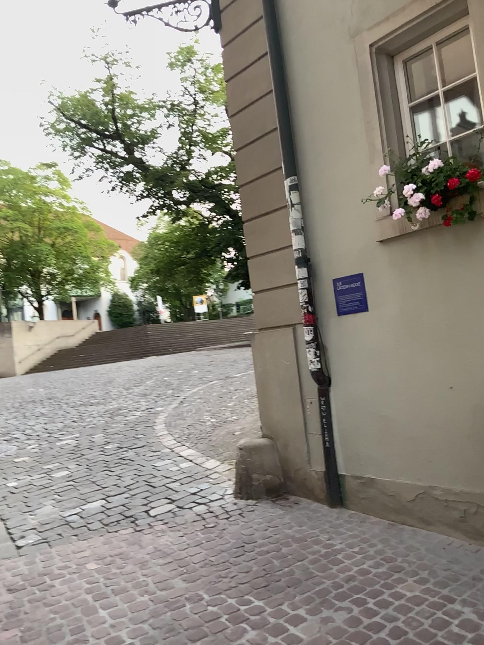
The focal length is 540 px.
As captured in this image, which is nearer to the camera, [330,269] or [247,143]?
[330,269]

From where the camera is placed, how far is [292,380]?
14.3ft

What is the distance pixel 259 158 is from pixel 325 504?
2810mm

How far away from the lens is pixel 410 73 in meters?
3.75

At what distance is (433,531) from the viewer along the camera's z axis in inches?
136

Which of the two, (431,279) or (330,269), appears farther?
(330,269)

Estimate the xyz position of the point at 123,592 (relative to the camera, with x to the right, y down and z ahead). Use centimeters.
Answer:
(-68, 154, 304)

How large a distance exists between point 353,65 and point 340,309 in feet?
5.65

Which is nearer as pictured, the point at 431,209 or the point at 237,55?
the point at 431,209

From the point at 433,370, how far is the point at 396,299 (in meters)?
0.53

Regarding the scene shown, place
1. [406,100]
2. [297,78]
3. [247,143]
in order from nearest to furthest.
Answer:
[406,100] → [297,78] → [247,143]

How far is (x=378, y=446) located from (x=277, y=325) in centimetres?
127

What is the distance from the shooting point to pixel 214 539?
3662 mm

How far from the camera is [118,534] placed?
12.7ft

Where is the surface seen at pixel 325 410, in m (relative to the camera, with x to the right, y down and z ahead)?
(0.63, 0.69, 4.14)

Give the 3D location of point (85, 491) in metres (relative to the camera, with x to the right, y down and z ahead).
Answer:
(-1.42, 1.55, 4.87)

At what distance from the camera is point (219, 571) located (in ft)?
10.5

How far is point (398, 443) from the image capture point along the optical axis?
367 cm

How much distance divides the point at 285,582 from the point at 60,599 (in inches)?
49.8

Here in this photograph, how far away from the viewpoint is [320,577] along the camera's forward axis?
3.02 m

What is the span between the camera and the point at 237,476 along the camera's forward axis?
177 inches

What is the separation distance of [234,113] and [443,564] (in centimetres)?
384

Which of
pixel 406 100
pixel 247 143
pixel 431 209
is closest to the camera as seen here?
pixel 431 209
